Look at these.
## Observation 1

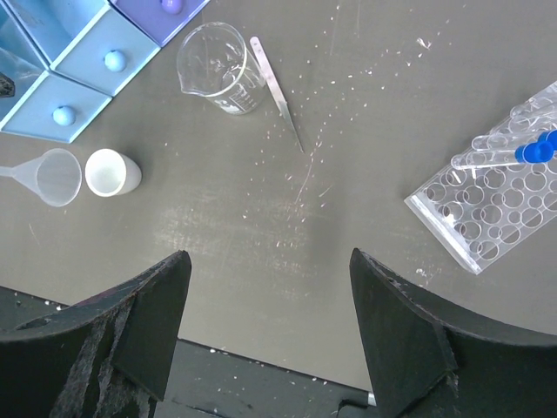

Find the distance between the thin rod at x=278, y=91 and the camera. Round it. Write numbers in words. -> Thirty-two centimetres
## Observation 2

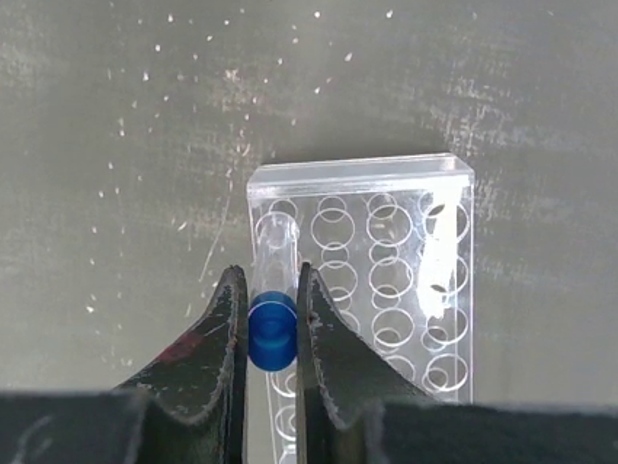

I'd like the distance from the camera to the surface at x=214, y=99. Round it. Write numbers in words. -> Twenty-two centimetres
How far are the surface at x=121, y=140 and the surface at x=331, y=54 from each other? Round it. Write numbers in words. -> Nine centimetres
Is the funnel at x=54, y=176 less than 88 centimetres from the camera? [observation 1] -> Yep
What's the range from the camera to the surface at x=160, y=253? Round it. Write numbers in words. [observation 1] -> Thirty-five centimetres
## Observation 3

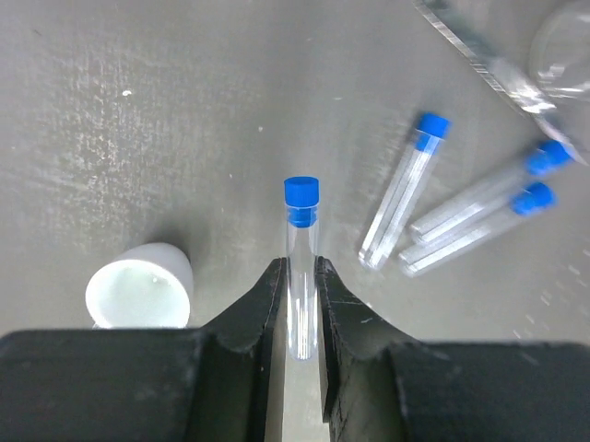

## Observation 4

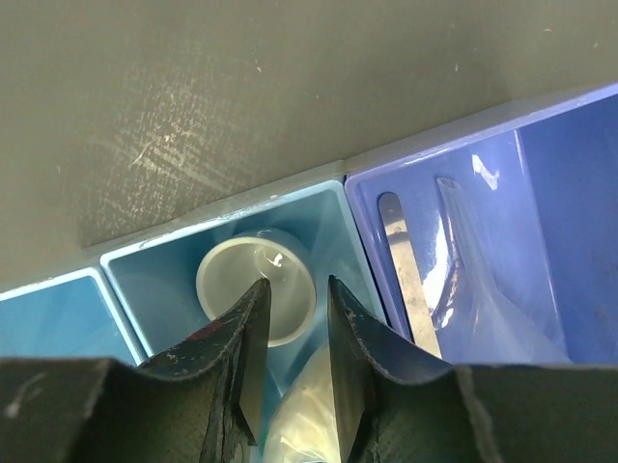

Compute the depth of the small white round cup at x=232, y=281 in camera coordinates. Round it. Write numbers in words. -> Fifteen centimetres
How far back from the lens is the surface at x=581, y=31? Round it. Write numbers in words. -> Fourteen centimetres
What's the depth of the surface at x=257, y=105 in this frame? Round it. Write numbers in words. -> Sixteen centimetres
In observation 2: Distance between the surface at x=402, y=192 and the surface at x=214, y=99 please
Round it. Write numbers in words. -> Eight centimetres
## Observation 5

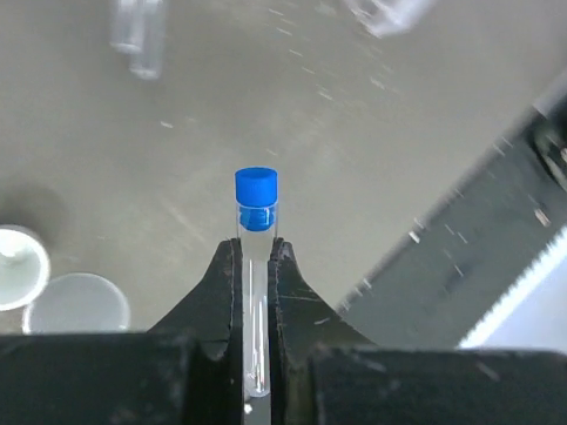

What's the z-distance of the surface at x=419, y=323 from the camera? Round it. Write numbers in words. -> Thirty-nine centimetres
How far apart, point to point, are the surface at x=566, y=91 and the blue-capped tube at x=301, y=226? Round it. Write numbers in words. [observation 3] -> Fifteen centimetres
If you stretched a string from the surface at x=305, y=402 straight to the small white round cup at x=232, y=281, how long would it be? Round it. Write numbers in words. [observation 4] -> Six centimetres
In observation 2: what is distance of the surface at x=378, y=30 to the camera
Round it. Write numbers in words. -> Twenty-one centimetres
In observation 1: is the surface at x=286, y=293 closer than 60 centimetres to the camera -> Yep
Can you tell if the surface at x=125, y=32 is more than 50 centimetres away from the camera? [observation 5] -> Nope
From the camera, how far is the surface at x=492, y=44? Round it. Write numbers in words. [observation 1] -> Twenty-eight centimetres
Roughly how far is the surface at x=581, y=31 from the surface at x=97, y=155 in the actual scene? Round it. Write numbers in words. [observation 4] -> Twenty-one centimetres
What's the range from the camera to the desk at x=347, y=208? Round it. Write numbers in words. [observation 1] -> Thirty-one centimetres
